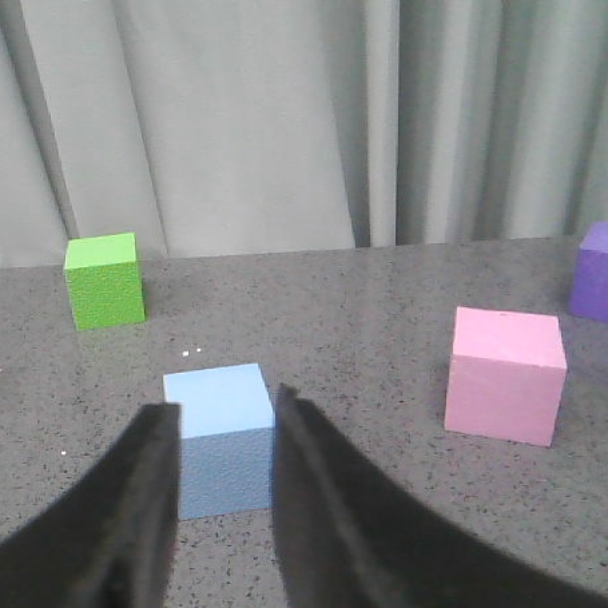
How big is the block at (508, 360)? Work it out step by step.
Actual size: about 8.2 cm
Edge pixels: (500, 437), (514, 313)
Apparent size = sqrt((514 - 500)^2 + (437 - 313)^2) = 125 px
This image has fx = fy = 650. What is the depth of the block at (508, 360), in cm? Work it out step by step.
Depth = focal length * actual size / apparent size = 650 * 8.2 / 125 = 42.6 cm
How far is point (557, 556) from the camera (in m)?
0.340
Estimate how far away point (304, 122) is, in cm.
62.4
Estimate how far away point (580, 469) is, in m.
0.392
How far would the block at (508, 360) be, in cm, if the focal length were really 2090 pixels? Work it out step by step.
Depth = focal length * actual size / apparent size = 2090 * 8.2 / 125 = 137.1 cm
